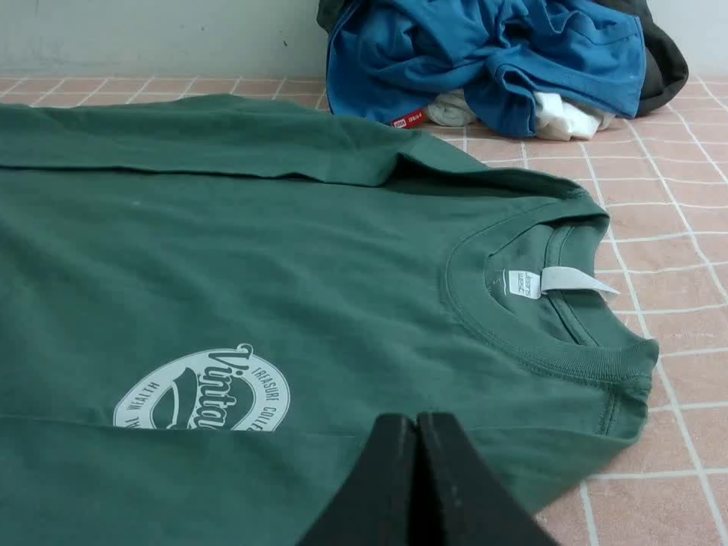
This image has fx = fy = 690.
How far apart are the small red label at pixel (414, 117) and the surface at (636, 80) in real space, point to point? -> 18.7 cm.
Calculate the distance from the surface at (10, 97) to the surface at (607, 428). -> 70.2 cm.
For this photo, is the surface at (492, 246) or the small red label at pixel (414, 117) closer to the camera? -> The surface at (492, 246).
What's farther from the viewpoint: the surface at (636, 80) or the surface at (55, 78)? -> The surface at (55, 78).
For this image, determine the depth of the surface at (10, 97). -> 75.1 cm.
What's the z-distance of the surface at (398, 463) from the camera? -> 9.4 cm.
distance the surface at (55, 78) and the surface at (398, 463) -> 82.6 cm.
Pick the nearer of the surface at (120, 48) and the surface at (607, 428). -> The surface at (607, 428).
